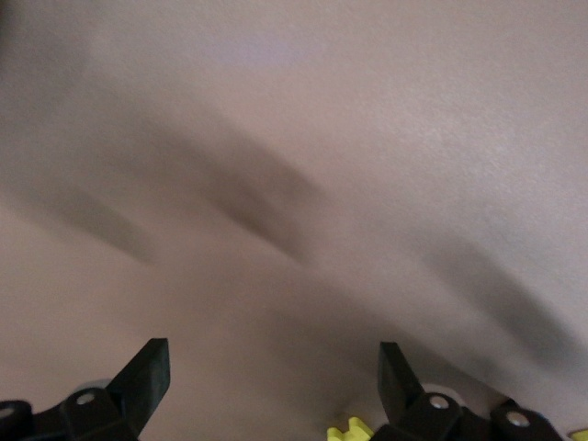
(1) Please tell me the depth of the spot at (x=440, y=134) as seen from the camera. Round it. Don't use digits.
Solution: eighteen centimetres
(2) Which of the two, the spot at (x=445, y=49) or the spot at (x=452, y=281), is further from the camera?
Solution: the spot at (x=452, y=281)
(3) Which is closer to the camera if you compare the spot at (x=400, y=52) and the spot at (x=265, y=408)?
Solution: the spot at (x=400, y=52)
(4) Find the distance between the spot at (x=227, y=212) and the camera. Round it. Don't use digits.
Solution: twenty centimetres
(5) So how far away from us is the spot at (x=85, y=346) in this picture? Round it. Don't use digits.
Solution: twenty-four centimetres
